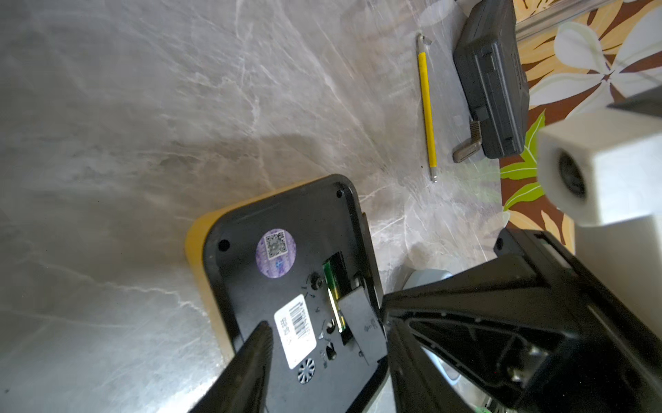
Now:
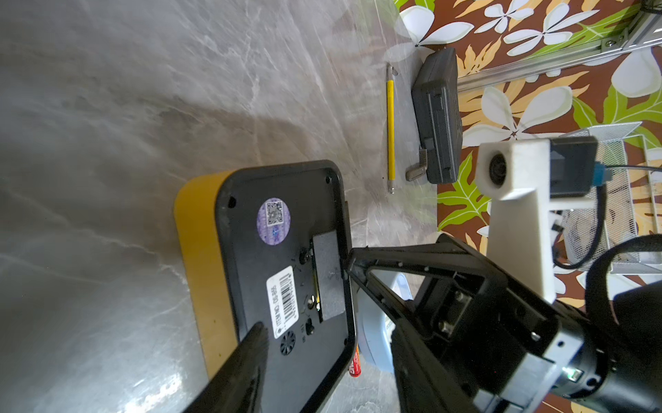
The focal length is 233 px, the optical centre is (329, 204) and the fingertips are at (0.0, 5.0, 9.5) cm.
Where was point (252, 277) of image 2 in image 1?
[256, 313]
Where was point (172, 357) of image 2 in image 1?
[200, 382]
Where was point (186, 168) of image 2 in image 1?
[193, 208]
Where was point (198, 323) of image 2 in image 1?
[222, 350]
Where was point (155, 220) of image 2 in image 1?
[169, 262]
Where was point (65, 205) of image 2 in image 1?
[87, 265]
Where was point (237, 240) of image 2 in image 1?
[234, 282]
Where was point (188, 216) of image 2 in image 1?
[193, 259]
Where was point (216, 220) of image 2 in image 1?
[205, 269]
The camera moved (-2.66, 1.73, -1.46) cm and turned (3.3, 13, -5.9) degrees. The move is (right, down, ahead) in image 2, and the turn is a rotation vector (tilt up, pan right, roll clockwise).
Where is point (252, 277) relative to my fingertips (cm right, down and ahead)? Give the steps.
In image 1: (256, 313)
Lens distortion: small
With the camera's turn undone = (256, 313) rotated by (-3.3, -13, 5.9) degrees = (175, 331)
Shift in x = 175 - 252 = -77 px
Pixels from centre = 175 - 329 = -154 px
Depth = (focal length * move right - pixels from centre * move ahead) / shift = (233 * (-2.66) - (-154) * (-1.46)) / (-77) = (-619.78 - 224.84) / (-77) = -844.62 / (-77) = 11.0 cm
Right of the camera: about -3.6 cm
Down from the camera: about 3.2 cm
Offset = (right, down, depth) - fingertips = (-3.6, 3.2, 11.0) - (0.0, 5.0, 9.5) = (-3.6, -1.8, 1.5) cm
Would closing now pinch that exact spot? no
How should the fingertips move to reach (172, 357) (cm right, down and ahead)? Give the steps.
In image 1: (200, 382)
Lens distortion: small
With the camera's turn undone = (200, 382) rotated by (-3.3, -13, 5.9) degrees = (85, 421)
Shift in x = 85 - 172 = -87 px
Pixels from centre = 85 - 329 = -244 px
Depth = (focal length * move right - pixels from centre * move ahead) / shift = (233 * (-2.66) - (-244) * (-1.46)) / (-87) = (-619.78 - 356.24) / (-87) = -976.02 / (-87) = 11.2 cm
Right of the camera: about -7.6 cm
Down from the camera: about 6.9 cm
Offset = (right, down, depth) - fingertips = (-7.6, 6.9, 11.2) - (0.0, 5.0, 9.5) = (-7.6, 1.9, 1.7) cm
Would closing now pinch that exact spot? no
